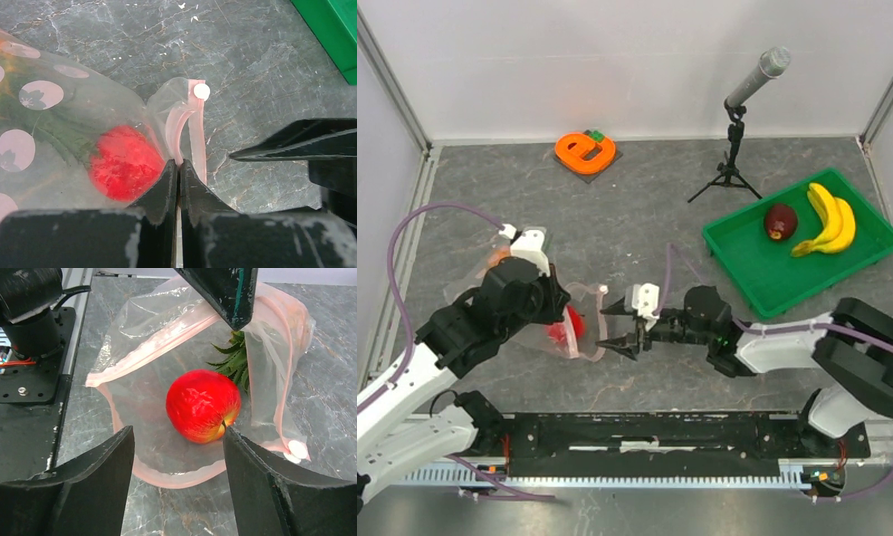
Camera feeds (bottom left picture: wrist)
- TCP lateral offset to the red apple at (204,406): Right 2 centimeters
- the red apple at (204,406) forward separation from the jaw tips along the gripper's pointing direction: 6 centimeters
